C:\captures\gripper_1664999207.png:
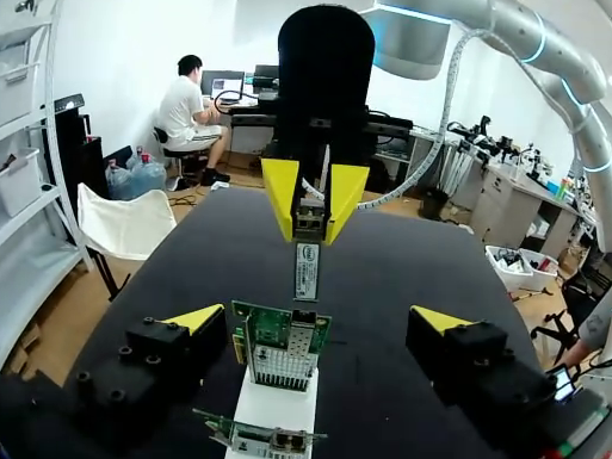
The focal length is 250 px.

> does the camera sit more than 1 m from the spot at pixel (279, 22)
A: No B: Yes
B
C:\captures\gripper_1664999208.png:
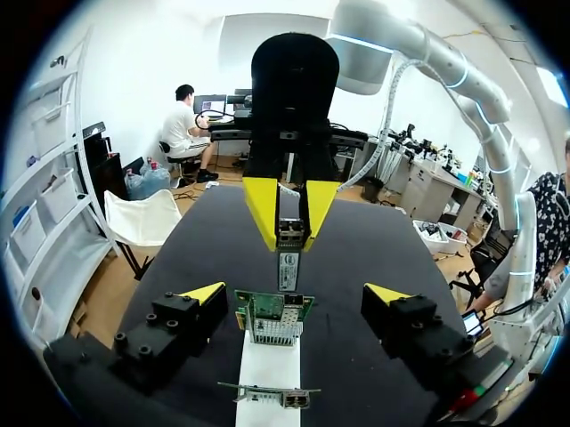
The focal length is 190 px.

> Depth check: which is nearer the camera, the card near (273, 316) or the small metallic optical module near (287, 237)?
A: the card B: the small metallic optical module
B
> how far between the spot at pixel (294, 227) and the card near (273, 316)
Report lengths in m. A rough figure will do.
0.1 m.
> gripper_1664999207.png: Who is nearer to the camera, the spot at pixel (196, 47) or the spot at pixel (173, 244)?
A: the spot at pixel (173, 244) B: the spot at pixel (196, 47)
A
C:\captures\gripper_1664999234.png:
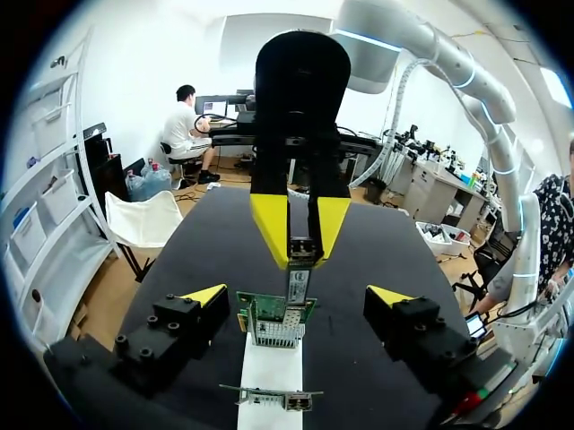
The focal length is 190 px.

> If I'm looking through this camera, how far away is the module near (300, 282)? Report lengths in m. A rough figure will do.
0.1 m.
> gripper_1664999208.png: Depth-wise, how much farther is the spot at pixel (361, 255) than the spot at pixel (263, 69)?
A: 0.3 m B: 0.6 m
A
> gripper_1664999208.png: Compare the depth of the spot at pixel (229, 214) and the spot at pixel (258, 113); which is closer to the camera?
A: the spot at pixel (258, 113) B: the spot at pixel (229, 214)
A
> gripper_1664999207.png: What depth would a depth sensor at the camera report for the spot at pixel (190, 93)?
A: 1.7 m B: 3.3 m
A
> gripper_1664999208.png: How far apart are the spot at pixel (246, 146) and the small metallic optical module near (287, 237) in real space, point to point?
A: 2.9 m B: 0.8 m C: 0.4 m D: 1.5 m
A
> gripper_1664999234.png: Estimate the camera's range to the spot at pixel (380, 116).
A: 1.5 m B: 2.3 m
B
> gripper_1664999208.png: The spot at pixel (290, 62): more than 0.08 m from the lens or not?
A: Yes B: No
A
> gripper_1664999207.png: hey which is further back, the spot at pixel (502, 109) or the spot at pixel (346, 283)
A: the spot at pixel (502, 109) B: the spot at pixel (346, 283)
A
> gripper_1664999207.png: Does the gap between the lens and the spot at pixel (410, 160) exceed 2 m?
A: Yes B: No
A
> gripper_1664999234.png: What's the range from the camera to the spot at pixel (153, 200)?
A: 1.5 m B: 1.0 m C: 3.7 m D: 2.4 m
B
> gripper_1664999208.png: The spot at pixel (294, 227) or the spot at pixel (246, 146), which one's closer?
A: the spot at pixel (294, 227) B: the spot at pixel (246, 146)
A
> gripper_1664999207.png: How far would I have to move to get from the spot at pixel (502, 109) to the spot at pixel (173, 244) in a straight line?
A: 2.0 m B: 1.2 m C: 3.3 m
C
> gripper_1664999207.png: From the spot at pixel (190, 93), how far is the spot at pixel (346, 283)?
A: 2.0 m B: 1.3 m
A
